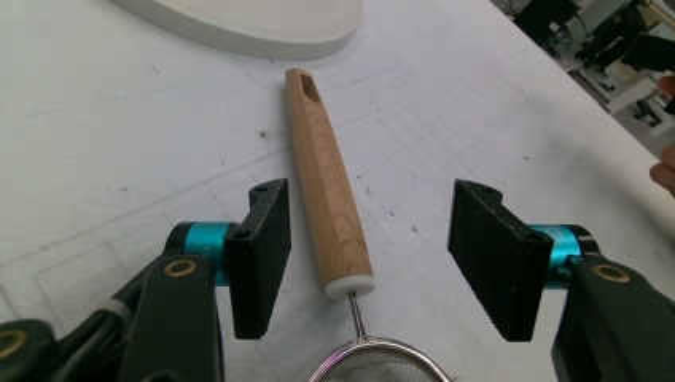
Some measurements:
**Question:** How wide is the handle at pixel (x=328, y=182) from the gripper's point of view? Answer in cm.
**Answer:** 2.0cm

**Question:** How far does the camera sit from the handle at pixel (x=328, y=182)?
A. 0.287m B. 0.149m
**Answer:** B.

